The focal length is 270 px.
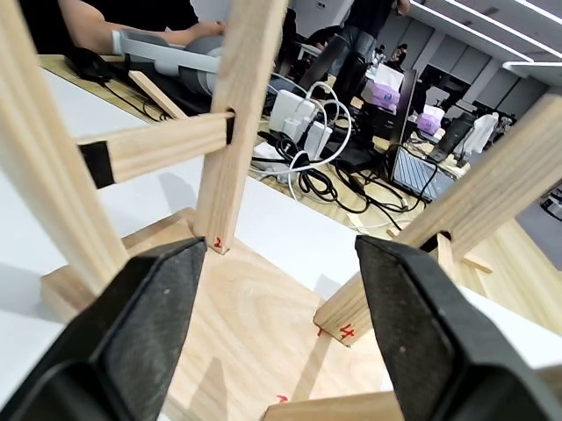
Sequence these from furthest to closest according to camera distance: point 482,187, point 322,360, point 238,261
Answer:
point 238,261
point 322,360
point 482,187

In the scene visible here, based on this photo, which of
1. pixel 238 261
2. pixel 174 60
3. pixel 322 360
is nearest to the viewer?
pixel 322 360

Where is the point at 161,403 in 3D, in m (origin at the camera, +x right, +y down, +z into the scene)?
(-0.032, 0.047, 0.071)

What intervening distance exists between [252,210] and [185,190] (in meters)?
0.088

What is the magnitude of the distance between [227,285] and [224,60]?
16.7 cm

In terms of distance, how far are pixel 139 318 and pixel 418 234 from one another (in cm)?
16.1

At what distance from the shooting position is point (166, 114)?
49.1cm

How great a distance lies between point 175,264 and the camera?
0.252ft

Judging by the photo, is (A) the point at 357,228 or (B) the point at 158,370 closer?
(B) the point at 158,370

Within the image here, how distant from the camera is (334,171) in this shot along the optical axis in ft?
1.927

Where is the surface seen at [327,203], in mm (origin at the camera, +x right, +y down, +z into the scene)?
(81, -38, 462)

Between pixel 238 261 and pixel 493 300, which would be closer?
pixel 238 261

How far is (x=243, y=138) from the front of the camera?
199 mm

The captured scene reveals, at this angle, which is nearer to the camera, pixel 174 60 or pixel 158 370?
pixel 158 370

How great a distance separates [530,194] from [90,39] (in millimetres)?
824

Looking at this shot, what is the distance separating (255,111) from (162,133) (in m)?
0.072

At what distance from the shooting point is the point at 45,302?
0.172 metres

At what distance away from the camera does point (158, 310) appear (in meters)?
0.068

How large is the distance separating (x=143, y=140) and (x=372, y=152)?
2.303 ft

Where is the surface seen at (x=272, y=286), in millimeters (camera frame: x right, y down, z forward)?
(-7, 54, 238)

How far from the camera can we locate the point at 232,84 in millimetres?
185

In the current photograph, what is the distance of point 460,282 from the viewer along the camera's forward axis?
42.0 centimetres

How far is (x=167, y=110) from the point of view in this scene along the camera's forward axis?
0.481 metres
